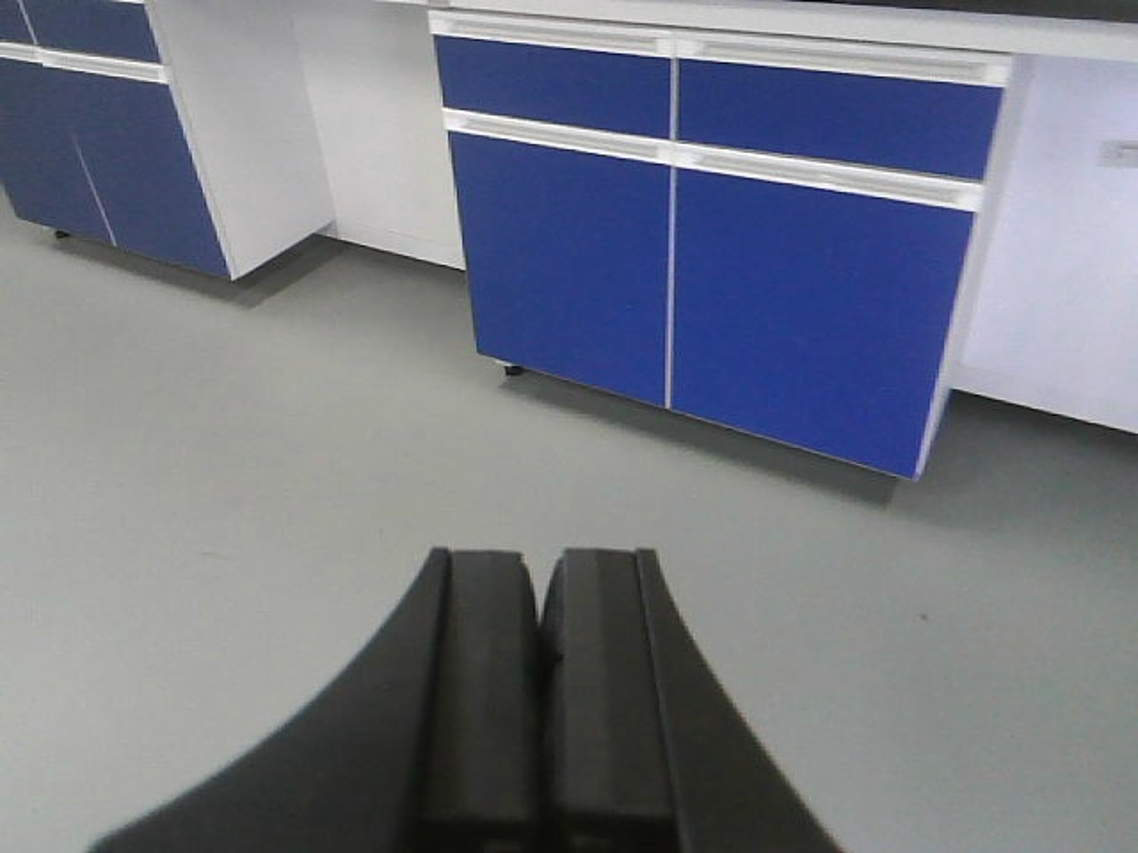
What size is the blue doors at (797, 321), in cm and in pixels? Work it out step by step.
True size ≈ 36.4 cm
Edges: (675, 301), (943, 345)
Size in the image = √((943 − 675)² + (345 − 301)²) = 272 px
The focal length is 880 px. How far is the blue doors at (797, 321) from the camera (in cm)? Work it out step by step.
Distance = focal length × true size ÷ size in the image = 880 × 36.4 ÷ 272 = 117.8 cm
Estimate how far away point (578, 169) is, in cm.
125.0
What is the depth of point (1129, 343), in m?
1.274
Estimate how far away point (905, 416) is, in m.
1.201
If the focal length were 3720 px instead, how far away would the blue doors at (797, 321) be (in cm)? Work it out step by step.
Distance = focal length × true size ÷ size in the image = 3720 × 36.4 ÷ 272 = 497.8 cm
